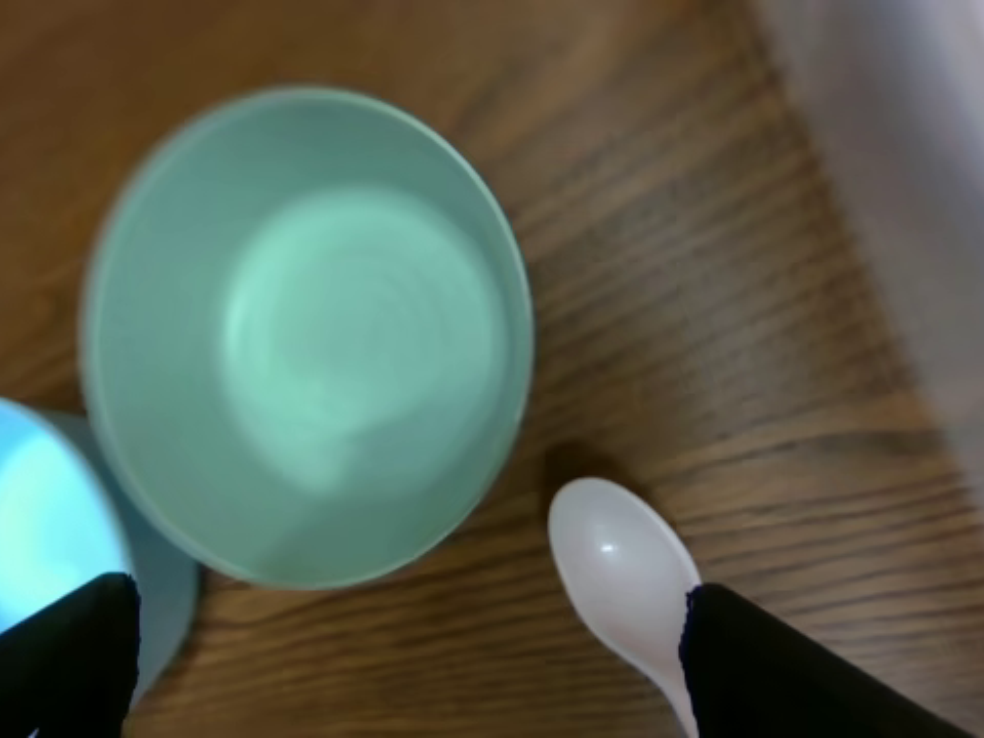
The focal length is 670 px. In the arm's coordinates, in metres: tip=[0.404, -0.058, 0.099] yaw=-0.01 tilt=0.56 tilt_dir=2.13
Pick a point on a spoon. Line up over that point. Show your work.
Spoon: at (630, 577)
Going straight down, the gripper lands at: (525, 491)
Error right in the picture ≈ 0.029 m
Error up in the picture ≈ -0.020 m
Picture right, in the arm's axes = (cos(yaw), sin(yaw)) = (cos(-0.01), sin(-0.01)) = (1.000, -0.010)
Picture up, in the arm's axes = (-sin(yaw), cos(yaw)) = (0.010, 1.000)
Move = error right × picture right + error up × picture up = 0.029 × (1.000, -0.010) + (-0.020) × (0.010, 1.000) = (0.029, -0.020) m
Goal = tip + move = (0.404, -0.058) + (0.029, -0.020) = (0.433, -0.078) m
Length of the move = √(0.029² + (-0.020)²) = 0.035 m
Lined up to begin with (within 0.02 m)? 0.035 ≥ 0.02, so no
